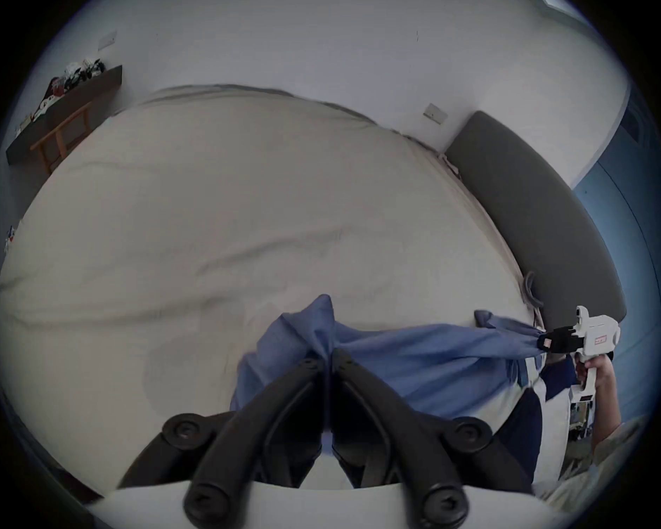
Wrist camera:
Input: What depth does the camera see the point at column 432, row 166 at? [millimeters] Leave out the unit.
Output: 886
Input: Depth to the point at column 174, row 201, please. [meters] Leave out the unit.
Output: 0.265
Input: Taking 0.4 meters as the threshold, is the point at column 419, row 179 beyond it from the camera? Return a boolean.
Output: true
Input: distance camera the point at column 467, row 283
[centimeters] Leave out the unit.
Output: 44.0
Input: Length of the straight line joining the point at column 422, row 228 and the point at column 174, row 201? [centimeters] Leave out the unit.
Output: 55.7
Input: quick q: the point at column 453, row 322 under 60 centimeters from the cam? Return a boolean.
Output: true
